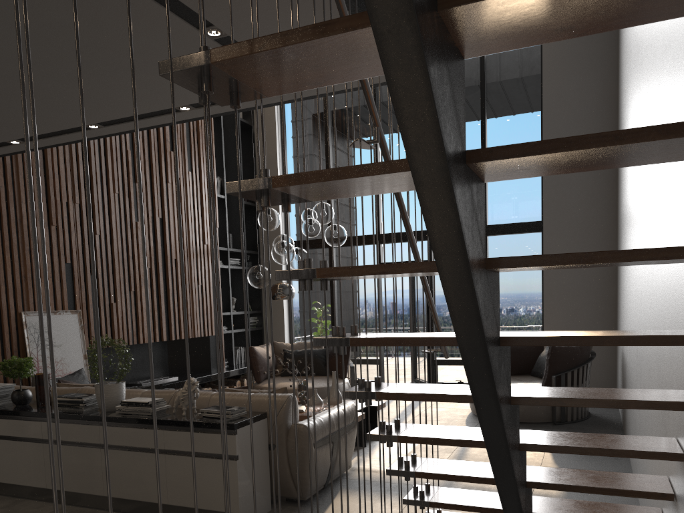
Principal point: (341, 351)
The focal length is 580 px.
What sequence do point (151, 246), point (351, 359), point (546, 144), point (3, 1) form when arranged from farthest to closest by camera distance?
point (351, 359) → point (151, 246) → point (3, 1) → point (546, 144)

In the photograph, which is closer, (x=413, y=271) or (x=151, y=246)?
(x=413, y=271)

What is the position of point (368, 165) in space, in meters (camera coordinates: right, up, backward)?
(0.06, 0.44, -1.37)

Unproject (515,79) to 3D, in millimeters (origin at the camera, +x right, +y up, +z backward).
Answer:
(2548, 4007, -8596)

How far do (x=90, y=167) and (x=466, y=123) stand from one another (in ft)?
17.9

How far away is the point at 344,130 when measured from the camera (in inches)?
382

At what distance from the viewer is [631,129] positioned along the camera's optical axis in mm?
1155

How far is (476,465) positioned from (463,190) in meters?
1.76

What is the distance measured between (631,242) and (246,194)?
4.34 metres

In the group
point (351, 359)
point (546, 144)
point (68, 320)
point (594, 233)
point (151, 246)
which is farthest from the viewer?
point (351, 359)

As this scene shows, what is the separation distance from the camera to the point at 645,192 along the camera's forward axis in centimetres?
361

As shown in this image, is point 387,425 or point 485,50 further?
point 387,425

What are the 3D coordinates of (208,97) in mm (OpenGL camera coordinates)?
(-302, 573, -1319)

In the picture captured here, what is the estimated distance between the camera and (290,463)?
13.4 feet

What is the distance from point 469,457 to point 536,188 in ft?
16.5

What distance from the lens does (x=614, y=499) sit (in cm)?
409

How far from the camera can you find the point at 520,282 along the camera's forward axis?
29.0ft

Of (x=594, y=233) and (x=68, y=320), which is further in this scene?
(x=594, y=233)

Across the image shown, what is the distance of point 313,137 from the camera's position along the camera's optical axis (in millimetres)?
9940

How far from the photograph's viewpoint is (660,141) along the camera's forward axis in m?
1.15

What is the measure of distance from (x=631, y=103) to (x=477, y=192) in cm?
449

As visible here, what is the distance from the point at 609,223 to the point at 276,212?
15.8 ft

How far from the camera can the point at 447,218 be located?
1.23 meters
